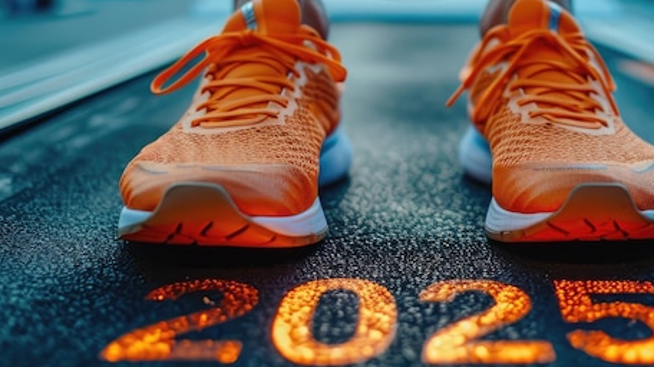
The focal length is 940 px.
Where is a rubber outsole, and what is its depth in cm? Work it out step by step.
Pixel: (227, 217)
Opposite edges: (118, 234), (347, 171)
Size in pixels = √((347 − 118)² + (234 − 171)²) = 238 px
Real size ≈ 12.6 cm
Depth = focal length × real size ÷ size in pixels = 940 × 12.6 ÷ 238 = 49.8 cm
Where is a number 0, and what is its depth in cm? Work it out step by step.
Pixel: (339, 353)
Opposite edges: (273, 331), (396, 316)
Size in pixels = √((396 − 273)² + (331 − 316)²) = 124 px
Real size ≈ 5.8 cm
Depth = focal length × real size ÷ size in pixels = 940 × 5.8 ÷ 124 = 44.0 cm
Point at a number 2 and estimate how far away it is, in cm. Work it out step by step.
Pixel: (191, 323)
Opposite edges: (105, 360), (257, 297)
Size in pixels = √((257 − 105)² + (360 − 297)²) = 165 px
Real size ≈ 7.5 cm
Depth = focal length × real size ÷ size in pixels = 940 × 7.5 ÷ 165 = 42.7 cm
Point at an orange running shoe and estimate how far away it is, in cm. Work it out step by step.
Pixel: (243, 139)
Opposite edges: (182, 242), (309, 27)
Size in pixels = √((309 − 182)² + (242 − 27)²) = 250 px
Real size ≈ 14.4 cm
Depth = focal length × real size ÷ size in pixels = 940 × 14.4 ÷ 250 = 54.1 cm
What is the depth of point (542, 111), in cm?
57.7
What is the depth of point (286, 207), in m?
0.515
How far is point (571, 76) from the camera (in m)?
0.600
